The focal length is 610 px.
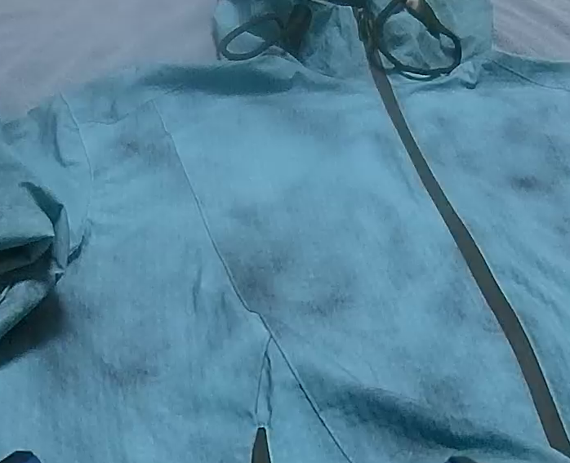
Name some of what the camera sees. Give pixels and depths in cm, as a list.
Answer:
- teal hooded zip-front jacket (305,259): 37.1 cm

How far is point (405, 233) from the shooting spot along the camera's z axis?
1.287 ft

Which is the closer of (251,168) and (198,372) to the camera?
(198,372)

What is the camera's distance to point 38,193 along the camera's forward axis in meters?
0.267

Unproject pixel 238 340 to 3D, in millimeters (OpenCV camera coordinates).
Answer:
(-24, 56, 307)

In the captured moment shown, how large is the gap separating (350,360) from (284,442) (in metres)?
0.060

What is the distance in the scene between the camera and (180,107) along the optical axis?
0.492m

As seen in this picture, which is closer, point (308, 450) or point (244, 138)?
point (308, 450)

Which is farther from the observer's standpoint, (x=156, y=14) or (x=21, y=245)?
(x=156, y=14)

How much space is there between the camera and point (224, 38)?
0.576 m

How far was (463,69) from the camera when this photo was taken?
566mm

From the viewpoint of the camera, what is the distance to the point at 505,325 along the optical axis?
33.2 centimetres

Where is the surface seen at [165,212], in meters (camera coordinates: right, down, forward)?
(-0.077, -0.013, 0.391)

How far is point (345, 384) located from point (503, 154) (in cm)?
27.0

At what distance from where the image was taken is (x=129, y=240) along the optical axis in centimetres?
36.4

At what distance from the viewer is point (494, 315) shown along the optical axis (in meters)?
0.338

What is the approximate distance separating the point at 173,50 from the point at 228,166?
0.252 m

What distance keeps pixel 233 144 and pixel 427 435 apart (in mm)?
268
